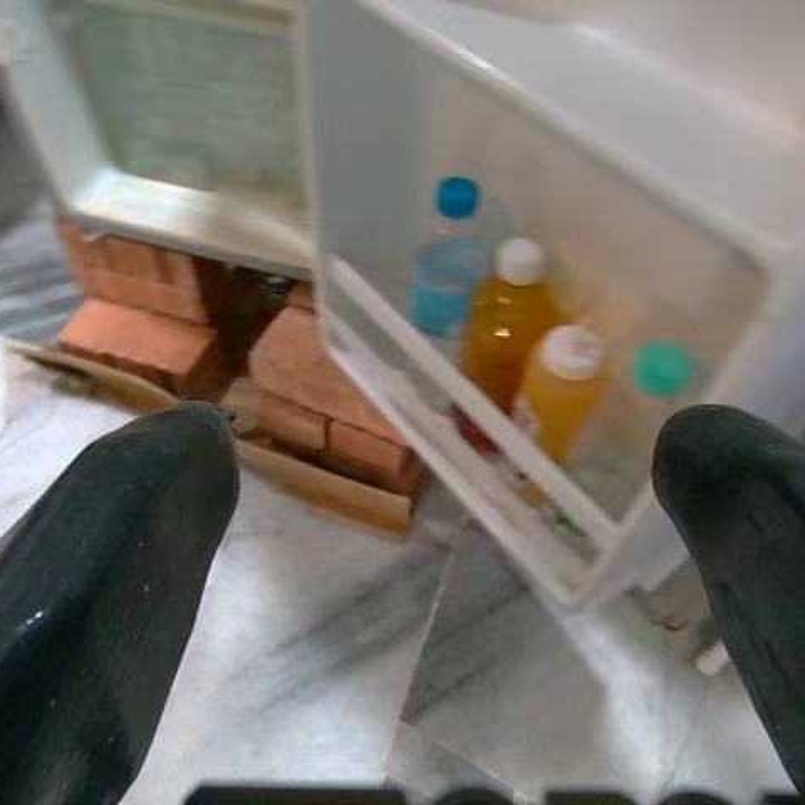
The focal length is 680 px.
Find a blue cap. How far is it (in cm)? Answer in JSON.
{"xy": [457, 193], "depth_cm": 46.2}
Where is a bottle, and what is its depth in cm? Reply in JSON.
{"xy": [451, 260], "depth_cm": 49.8}
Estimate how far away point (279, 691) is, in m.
0.746
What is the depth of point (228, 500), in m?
0.100
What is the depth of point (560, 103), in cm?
33.8
